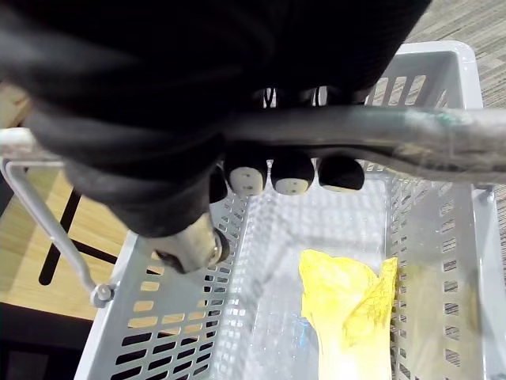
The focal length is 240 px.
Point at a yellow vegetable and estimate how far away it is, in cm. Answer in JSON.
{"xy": [346, 301], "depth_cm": 25.3}
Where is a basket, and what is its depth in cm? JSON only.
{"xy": [225, 321], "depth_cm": 32.2}
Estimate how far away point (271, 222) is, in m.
0.351
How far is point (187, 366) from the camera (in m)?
0.278
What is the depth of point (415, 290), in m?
0.188
